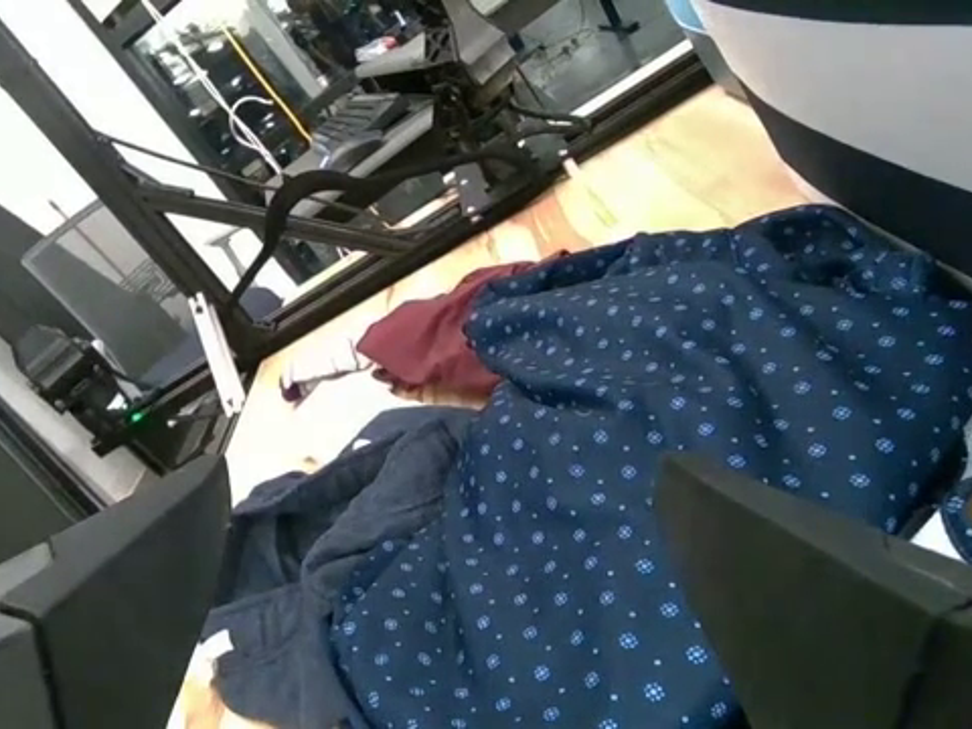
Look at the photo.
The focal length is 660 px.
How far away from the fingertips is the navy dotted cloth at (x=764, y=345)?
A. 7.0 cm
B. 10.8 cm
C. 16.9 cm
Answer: C
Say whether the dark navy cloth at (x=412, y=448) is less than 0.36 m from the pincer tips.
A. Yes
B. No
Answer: A
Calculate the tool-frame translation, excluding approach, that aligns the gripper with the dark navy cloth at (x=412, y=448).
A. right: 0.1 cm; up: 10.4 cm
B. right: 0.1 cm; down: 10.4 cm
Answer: B
